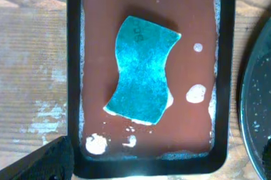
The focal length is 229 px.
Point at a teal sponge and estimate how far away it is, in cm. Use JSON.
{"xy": [142, 68], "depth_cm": 26.3}
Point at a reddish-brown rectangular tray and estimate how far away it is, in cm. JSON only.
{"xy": [75, 47], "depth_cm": 27.0}
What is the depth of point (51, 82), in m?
0.277
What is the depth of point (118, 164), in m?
0.292
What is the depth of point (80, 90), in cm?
28.0
